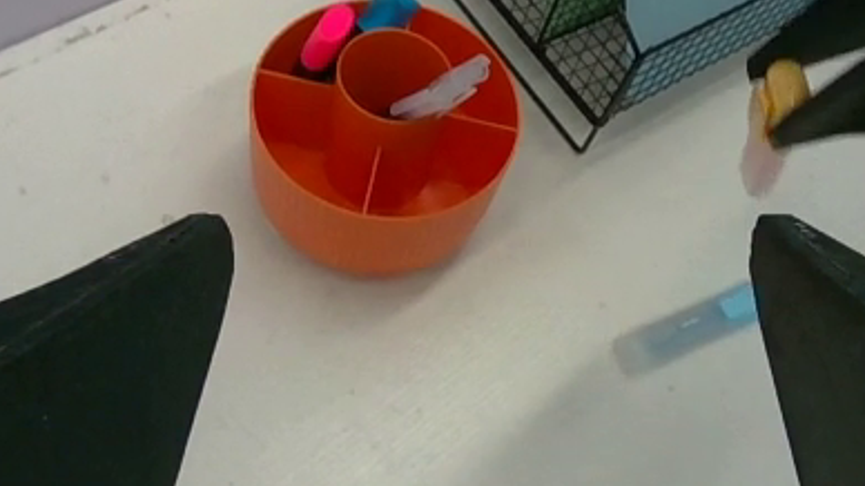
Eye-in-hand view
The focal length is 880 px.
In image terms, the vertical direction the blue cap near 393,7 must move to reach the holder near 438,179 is down.
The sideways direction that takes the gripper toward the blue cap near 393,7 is left.
